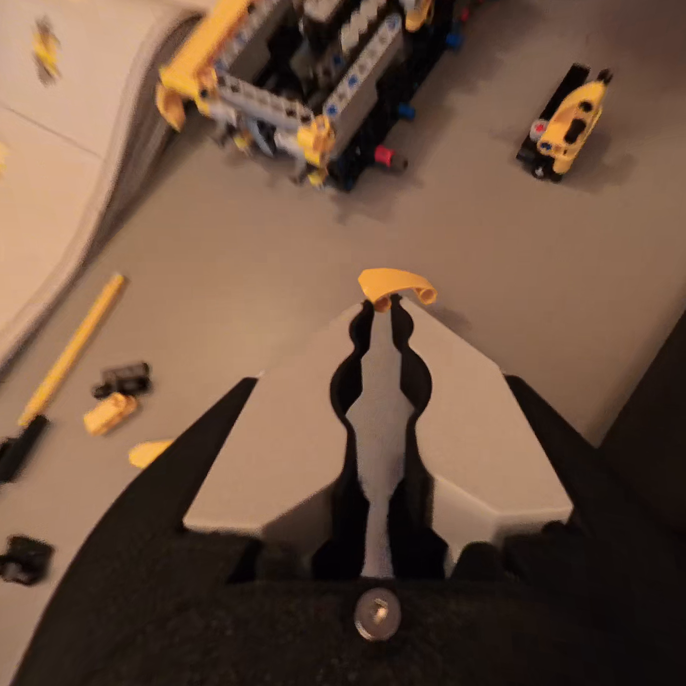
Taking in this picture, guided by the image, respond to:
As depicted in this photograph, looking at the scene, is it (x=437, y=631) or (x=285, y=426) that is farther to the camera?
(x=285, y=426)

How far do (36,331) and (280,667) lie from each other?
0.250 meters

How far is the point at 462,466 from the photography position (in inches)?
2.82

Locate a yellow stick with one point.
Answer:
[72, 349]

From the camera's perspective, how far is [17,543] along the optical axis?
0.655 feet

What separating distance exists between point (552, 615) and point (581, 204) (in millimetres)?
170

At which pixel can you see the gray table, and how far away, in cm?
[502,255], 16.8 cm

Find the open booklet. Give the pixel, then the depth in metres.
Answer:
[3,184], 0.267 metres

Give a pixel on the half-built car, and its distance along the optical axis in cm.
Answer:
(349,36), 17.6 cm

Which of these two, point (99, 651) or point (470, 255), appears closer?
point (99, 651)

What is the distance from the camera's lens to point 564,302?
155 millimetres

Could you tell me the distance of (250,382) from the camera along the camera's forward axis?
0.317ft

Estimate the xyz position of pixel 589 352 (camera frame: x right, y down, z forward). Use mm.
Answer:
(99, 4, 147)

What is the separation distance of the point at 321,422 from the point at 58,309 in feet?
0.707

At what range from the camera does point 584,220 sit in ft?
0.527

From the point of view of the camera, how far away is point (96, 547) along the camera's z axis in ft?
0.215

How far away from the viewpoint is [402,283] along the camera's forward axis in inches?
5.70

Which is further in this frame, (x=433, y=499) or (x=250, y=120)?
(x=250, y=120)

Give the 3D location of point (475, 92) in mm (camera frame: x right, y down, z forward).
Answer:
(69, -128, 193)

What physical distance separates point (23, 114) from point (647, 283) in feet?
1.144

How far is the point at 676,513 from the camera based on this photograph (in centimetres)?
10.9
